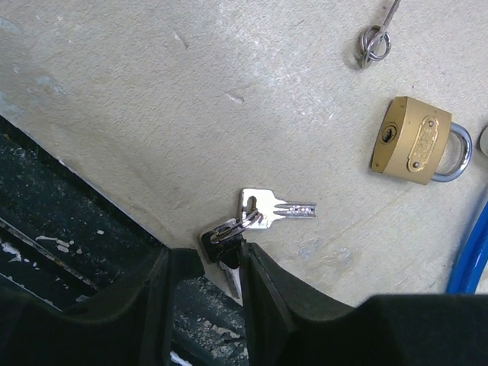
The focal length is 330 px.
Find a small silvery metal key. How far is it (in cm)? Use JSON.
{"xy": [374, 34], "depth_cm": 14.6}
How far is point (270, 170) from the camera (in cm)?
14.7
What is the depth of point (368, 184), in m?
0.166
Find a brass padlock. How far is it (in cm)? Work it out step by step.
Pixel: (417, 127)
Edges: (414, 182), (434, 107)
Apparent size = √((434 − 414)² + (182 − 107)²) = 78 px
Real size ≈ 3.6 cm
Depth = focal length × real size / apparent size = 330 × 3.6 / 78 = 15.2 cm
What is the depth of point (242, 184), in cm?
14.4
